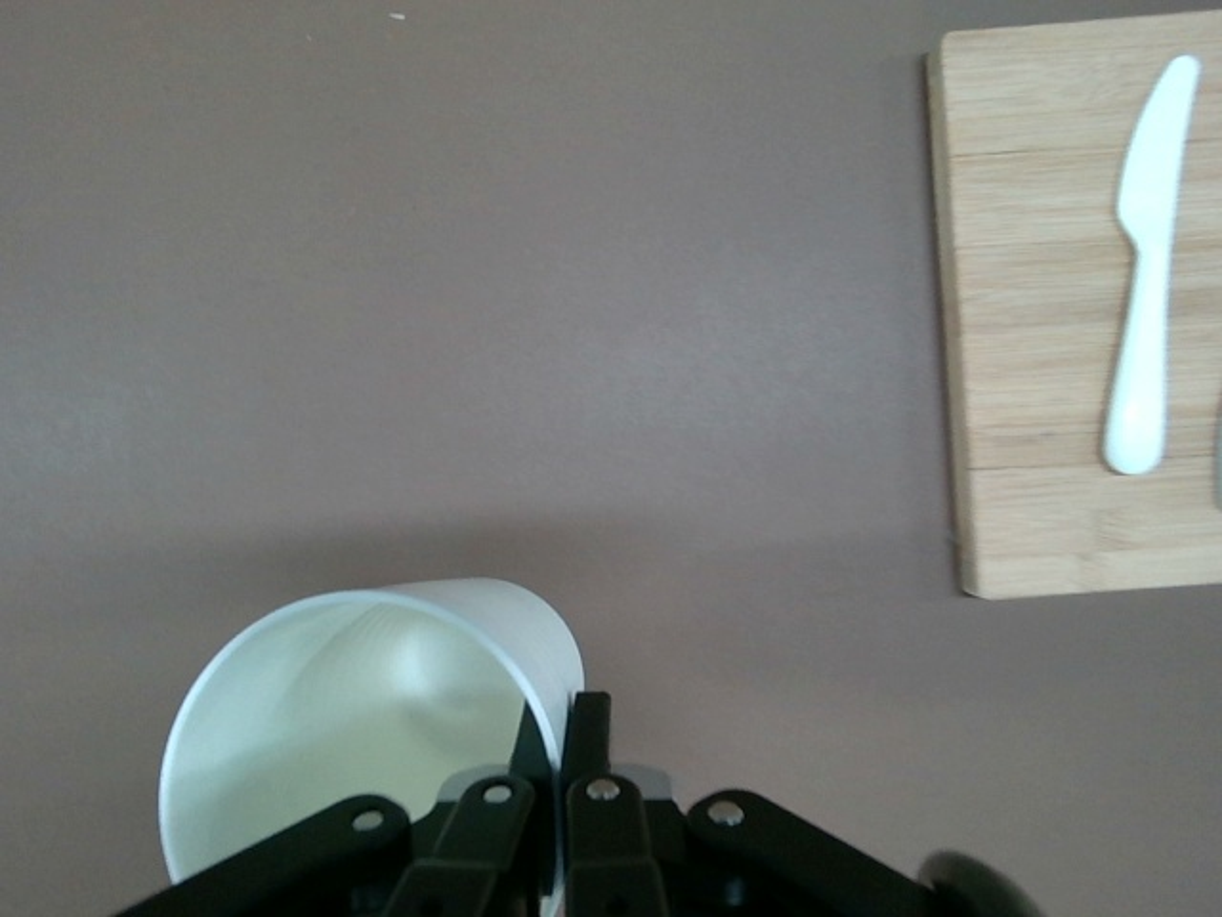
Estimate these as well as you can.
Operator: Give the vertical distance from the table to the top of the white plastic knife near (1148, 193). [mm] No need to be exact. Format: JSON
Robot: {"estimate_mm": 19}
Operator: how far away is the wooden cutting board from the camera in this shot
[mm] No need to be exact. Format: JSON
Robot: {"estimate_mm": 305}
